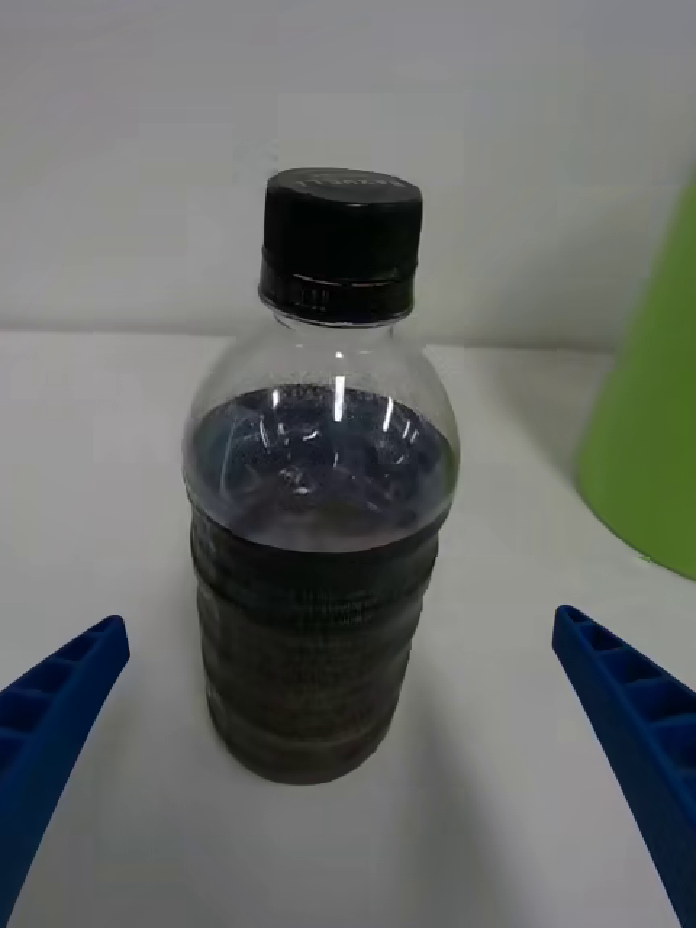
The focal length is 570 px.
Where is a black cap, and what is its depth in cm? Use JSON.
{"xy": [341, 221], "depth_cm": 9.9}
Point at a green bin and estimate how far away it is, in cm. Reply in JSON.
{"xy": [647, 435], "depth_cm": 28.1}
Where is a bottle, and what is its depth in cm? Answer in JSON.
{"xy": [321, 544], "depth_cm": 12.3}
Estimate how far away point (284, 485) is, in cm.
12.0
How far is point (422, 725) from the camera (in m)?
0.22
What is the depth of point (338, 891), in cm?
17.0
